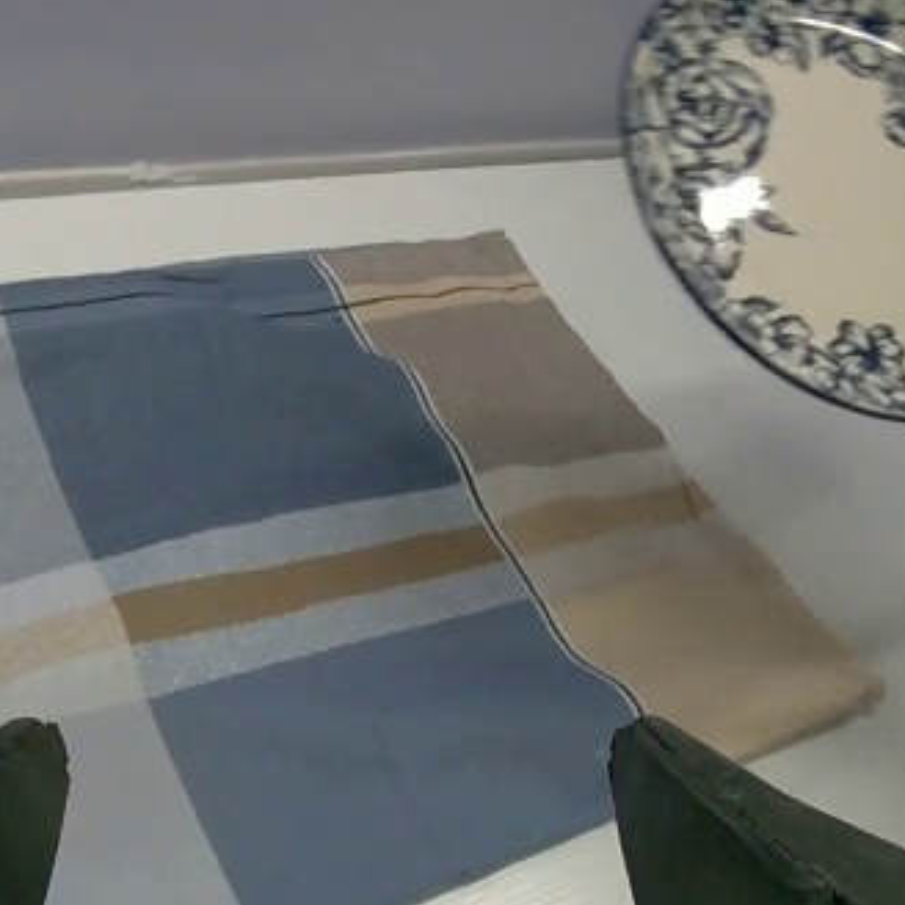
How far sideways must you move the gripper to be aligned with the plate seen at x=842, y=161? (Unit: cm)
right: 19.7 cm
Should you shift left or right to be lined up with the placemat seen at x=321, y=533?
left
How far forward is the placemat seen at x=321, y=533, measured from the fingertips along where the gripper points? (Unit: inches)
11.4 in
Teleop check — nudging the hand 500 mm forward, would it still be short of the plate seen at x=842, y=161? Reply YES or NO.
NO
